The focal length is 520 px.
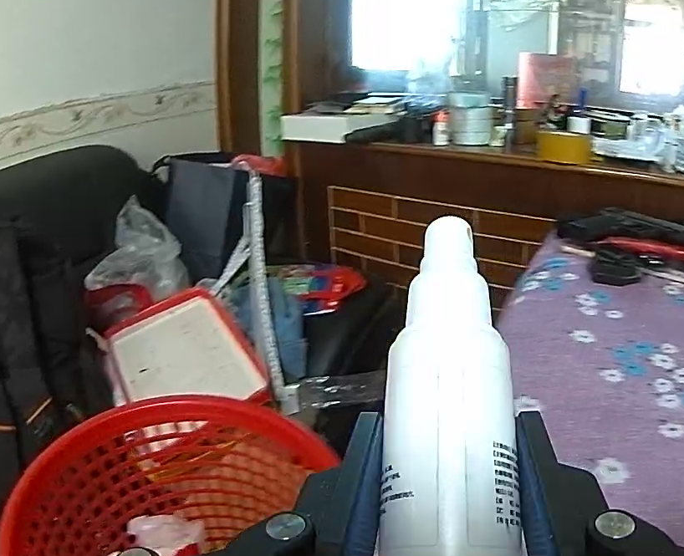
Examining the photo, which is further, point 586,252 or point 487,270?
point 487,270

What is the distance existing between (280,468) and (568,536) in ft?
0.87

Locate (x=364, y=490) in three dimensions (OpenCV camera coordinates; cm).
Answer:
(0.3, 4.0, 9.2)

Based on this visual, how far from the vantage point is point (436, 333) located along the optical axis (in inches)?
4.49

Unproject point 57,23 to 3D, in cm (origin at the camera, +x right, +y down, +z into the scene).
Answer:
(-79.4, -65.8, 109.5)

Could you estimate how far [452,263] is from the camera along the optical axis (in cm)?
13.5

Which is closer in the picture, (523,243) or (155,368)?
(155,368)

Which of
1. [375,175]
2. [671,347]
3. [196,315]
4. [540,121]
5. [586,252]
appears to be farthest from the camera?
[375,175]

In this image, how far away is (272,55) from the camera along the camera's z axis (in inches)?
54.18

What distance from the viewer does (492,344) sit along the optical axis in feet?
0.37

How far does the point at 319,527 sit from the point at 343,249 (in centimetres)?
120.4

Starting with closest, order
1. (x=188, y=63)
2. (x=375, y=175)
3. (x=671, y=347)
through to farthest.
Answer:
(x=671, y=347) → (x=375, y=175) → (x=188, y=63)

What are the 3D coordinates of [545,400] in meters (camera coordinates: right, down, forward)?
(0.152, 0.094, 0.360)

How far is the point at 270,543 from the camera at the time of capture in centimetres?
7.5

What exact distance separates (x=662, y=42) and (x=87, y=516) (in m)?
1.20

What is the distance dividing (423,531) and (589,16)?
45.08 inches

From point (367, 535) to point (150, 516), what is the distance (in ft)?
0.95

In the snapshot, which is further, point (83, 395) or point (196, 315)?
point (196, 315)

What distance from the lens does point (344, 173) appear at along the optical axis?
1205 millimetres

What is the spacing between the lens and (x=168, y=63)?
4.737 ft

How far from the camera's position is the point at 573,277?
57.0 centimetres

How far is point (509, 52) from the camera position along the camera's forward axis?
3.443 feet

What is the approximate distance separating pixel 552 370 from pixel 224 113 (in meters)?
1.24
